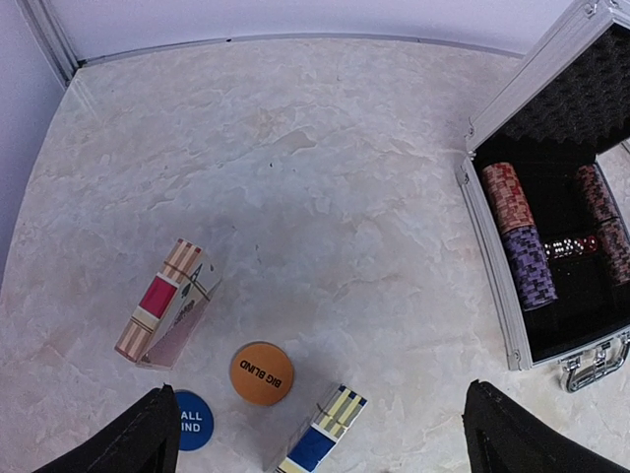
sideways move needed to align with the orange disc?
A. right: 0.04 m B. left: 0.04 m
B
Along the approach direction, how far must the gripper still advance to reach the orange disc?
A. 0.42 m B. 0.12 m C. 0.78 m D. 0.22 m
B
